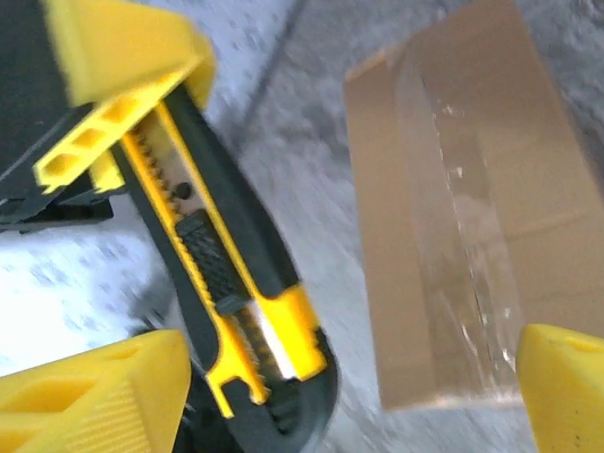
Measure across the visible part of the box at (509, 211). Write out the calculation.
True size ≈ 13.4 cm
Endpoints: (366, 281), (594, 171)
Size in the image = √((594 − 366)² + (281 − 171)²) = 253 px
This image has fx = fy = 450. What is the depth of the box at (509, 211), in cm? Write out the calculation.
Distance = focal length × true size ÷ size in the image = 450 × 13.4 ÷ 253 = 23.8 cm
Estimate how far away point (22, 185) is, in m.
0.123
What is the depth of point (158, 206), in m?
0.138
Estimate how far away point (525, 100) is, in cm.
24.0
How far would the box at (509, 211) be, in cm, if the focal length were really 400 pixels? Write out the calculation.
Distance = focal length × true size ÷ size in the image = 400 × 13.4 ÷ 253 = 21.2 cm
